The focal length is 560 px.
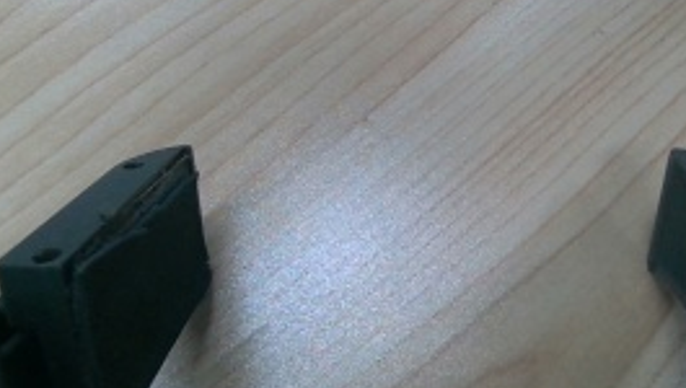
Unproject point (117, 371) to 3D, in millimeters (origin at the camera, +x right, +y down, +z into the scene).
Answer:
(-27, 22, 71)

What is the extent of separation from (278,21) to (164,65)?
0.086ft

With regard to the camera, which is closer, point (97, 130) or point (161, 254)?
point (161, 254)

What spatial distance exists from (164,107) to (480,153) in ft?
0.212

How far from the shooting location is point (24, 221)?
0.359 ft

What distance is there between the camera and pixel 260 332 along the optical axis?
0.323ft

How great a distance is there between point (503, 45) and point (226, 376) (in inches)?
3.42

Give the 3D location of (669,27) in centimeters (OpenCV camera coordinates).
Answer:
(7.4, -3.8, 12.0)

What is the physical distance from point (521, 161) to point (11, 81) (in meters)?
0.106

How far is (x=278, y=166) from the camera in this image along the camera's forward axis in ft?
0.365

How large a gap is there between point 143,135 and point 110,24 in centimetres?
3.1

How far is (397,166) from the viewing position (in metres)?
0.110

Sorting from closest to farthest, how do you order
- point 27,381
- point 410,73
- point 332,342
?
1. point 27,381
2. point 332,342
3. point 410,73

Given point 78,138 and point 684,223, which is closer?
point 684,223

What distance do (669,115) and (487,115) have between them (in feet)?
0.125

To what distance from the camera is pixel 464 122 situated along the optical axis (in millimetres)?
113

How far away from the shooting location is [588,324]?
95mm

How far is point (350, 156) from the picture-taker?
111 mm

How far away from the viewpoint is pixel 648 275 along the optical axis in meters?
0.098

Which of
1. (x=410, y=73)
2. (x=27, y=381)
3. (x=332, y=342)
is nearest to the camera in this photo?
(x=27, y=381)

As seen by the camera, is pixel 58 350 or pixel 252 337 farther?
pixel 252 337

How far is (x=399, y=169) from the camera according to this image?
109 mm

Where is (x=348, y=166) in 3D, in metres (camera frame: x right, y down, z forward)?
(0.001, -0.005, 0.110)
